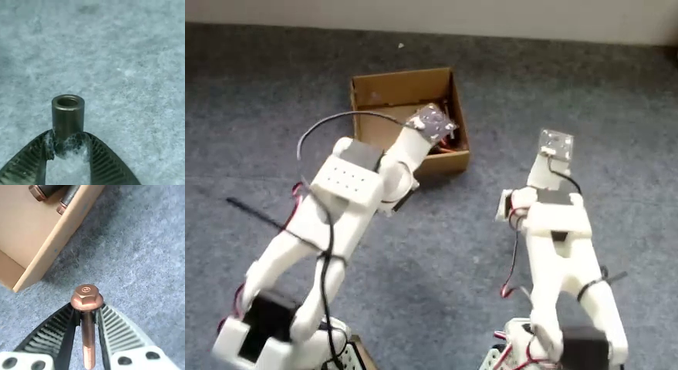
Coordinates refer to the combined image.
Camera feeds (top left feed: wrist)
Say the depth of the dark sleeve seen at (67, 112). Tell me briefly.

9.8 centimeters, roughly.

Find the true width of the dark sleeve seen at (67, 112). Tell me briefly.

1.8 centimeters, roughly.

